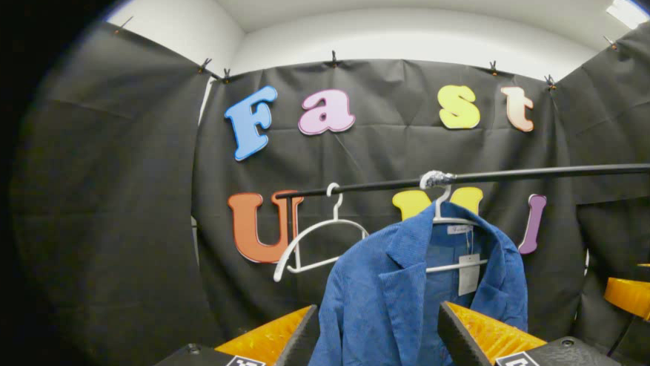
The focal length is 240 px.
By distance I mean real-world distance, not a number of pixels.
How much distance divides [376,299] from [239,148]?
2.577 feet

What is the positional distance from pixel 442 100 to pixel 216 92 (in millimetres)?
1007

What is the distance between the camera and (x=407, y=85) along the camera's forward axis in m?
0.829

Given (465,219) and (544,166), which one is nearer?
(465,219)

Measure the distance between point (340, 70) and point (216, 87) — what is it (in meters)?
0.607

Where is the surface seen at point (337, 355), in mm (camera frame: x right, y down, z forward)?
(0, 314, 289)

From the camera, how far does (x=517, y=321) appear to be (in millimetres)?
243

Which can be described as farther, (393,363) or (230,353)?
(393,363)

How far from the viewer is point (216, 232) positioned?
825mm

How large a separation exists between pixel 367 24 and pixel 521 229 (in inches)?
77.35

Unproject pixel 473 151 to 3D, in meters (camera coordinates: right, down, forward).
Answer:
(0.521, -0.140, 0.718)

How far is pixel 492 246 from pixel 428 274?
12.1 cm

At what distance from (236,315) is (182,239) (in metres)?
0.398

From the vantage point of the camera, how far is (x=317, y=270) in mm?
738

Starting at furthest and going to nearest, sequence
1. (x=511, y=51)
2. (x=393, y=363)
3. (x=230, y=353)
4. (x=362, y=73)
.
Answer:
(x=511, y=51), (x=362, y=73), (x=393, y=363), (x=230, y=353)

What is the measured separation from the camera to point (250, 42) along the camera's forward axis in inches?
74.65

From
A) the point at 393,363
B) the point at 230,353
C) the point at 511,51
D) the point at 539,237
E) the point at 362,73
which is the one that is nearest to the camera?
the point at 230,353

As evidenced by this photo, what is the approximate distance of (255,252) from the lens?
0.788 meters

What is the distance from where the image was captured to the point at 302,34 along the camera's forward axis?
1.689 metres

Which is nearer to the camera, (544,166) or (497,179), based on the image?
(497,179)

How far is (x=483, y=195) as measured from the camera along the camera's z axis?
67.4 cm

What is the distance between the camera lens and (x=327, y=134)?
0.844 m

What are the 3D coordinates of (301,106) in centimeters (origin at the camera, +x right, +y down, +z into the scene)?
(-10.5, -34.0, 89.4)
